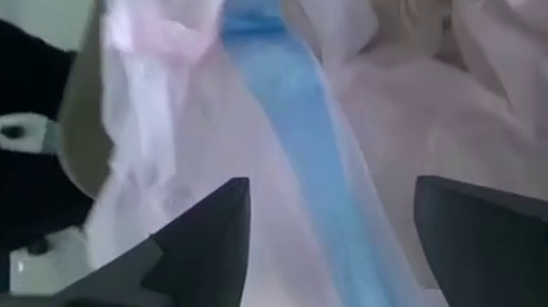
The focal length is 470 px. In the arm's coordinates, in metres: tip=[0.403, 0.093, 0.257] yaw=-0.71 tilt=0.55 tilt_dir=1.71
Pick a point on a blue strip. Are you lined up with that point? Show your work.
Blue strip: pixel (308, 160)
Going straight down, the gripper lands at: (358, 180)
Gap right in the picture ≈ -0.016 m
Gap up in the picture ≈ 0.005 m
Picture right, in the arm's axes = (cos(yaw), sin(yaw)) = (cos(-0.71), sin(-0.71)) = (0.758, -0.652)
Picture up, in the arm's axes = (-sin(yaw), cos(yaw)) = (0.652, 0.758)
Move = gap right × picture right + gap up × picture up = -0.016 × (0.758, -0.652) + 0.005 × (0.652, 0.758) = (-0.009, 0.014) m
Target = tip + move = (0.403, 0.093) + (-0.009, 0.014) = (0.394, 0.107) m
Distance to move = √((-0.009)² + 0.014²) = 0.017 m
Lined up (within 0.02 m)? 0.017 < 0.02, so yes
